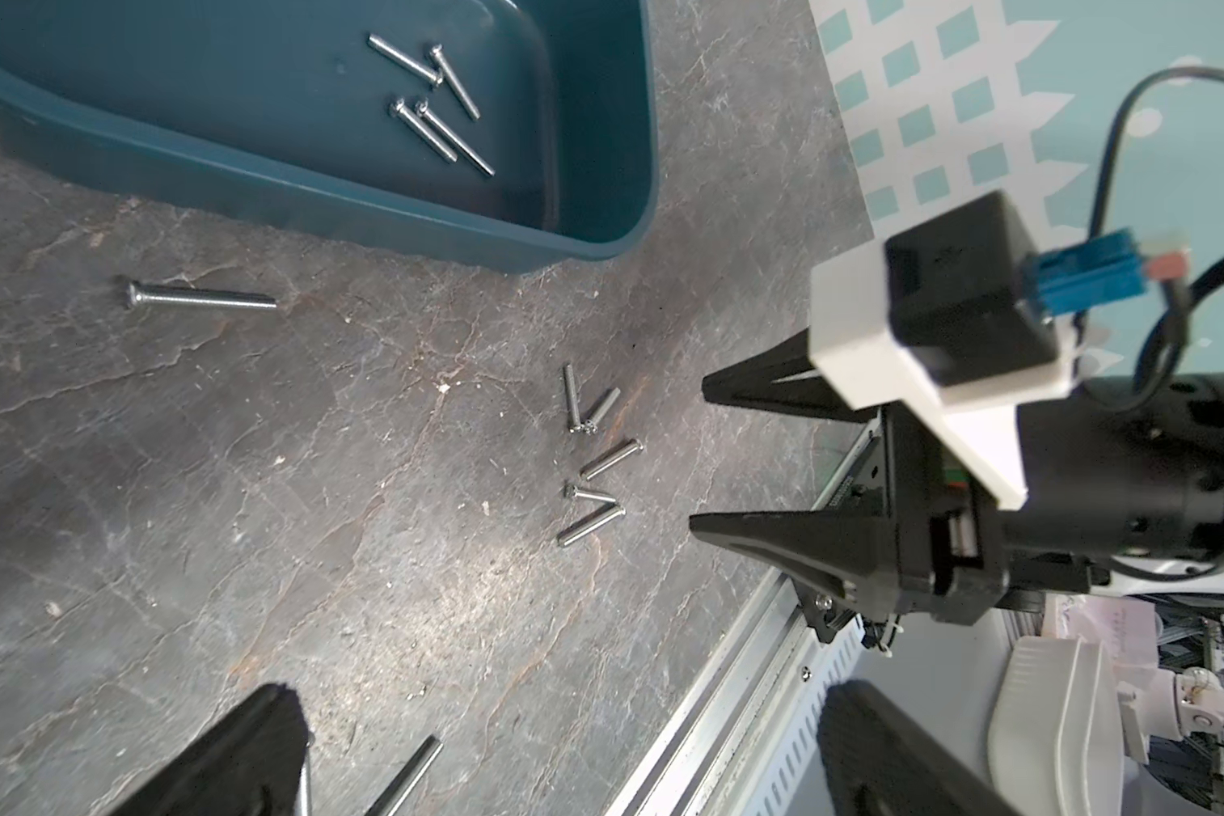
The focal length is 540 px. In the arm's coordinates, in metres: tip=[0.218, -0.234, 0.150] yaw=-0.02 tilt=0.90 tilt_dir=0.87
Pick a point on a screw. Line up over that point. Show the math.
Screw: at (398, 107)
Where the gripper would land: (327, 614)
Gap right in the image ≈ 0.011 m
Gap up in the image ≈ 0.193 m
Image right, in the arm's axes = (cos(yaw), sin(yaw)) = (cos(-0.02), sin(-0.02)) = (1.000, -0.020)
Image up, in the arm's axes = (-sin(yaw), cos(yaw)) = (0.020, 1.000)
Move = gap right × image right + gap up × image up = 0.011 × (1.000, -0.020) + 0.193 × (0.020, 1.000) = (0.015, 0.193) m
New position = tip + move = (0.218, -0.234) + (0.015, 0.193) = (0.233, -0.041) m
Length of the move = √(0.015² + 0.193²) = 0.194 m
Already lined up (within 0.02 m)? 0.194 ≥ 0.02, so no
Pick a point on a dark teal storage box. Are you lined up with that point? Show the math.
Dark teal storage box: at (172, 69)
Where the gripper would land: (327, 614)
Gap right in the image ≈ -0.065 m
Gap up in the image ≈ 0.173 m
Image right, in the arm's axes = (cos(yaw), sin(yaw)) = (cos(-0.02), sin(-0.02)) = (1.000, -0.020)
Image up, in the arm's axes = (-sin(yaw), cos(yaw)) = (0.020, 1.000)
Move = gap right × image right + gap up × image up = -0.065 × (1.000, -0.020) + 0.173 × (0.020, 1.000) = (-0.062, 0.174) m
New position = tip + move = (0.218, -0.234) + (-0.062, 0.174) = (0.156, -0.060) m
Length of the move = √((-0.062)² + 0.174²) = 0.185 m
Lined up (within 0.02 m)? 0.185 ≥ 0.02, so no
